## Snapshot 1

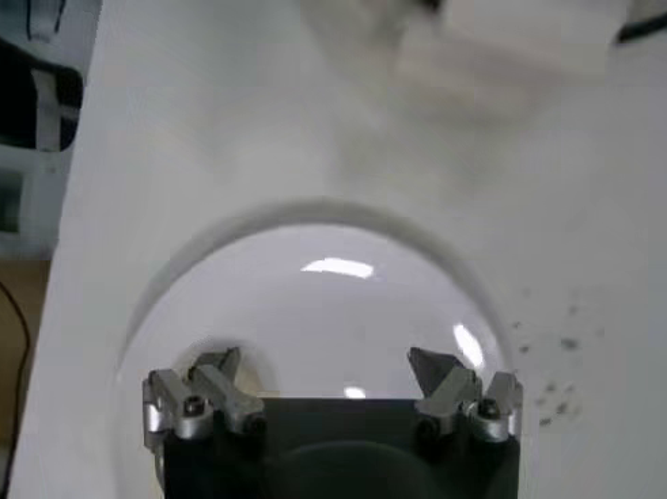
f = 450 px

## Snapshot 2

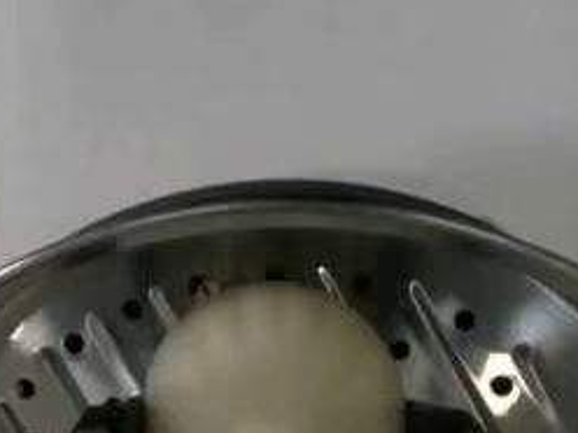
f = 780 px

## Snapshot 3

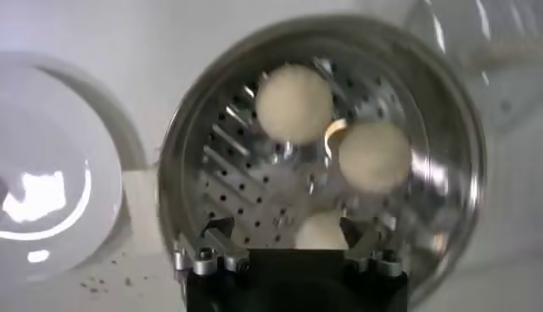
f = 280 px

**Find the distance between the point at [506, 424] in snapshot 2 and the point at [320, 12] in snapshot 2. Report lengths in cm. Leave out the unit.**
22.5

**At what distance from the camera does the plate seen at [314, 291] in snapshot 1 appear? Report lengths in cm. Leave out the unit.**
36.8

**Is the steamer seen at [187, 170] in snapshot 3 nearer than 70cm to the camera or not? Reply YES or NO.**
YES

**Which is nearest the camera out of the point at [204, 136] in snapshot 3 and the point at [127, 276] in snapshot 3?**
point at [204, 136] in snapshot 3

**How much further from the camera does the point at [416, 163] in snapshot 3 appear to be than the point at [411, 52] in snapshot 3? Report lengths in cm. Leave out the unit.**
8.6

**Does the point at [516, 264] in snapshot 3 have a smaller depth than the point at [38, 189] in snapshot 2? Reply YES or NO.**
NO

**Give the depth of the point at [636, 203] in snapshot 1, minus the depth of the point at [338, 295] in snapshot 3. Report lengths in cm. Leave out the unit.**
29.1

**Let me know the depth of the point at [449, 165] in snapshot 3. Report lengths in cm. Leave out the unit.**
29.0

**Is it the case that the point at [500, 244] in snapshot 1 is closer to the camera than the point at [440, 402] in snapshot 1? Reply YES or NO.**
NO

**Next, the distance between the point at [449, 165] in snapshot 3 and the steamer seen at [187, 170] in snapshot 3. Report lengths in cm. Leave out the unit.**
27.3

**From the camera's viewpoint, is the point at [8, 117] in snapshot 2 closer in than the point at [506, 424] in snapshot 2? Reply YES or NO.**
NO

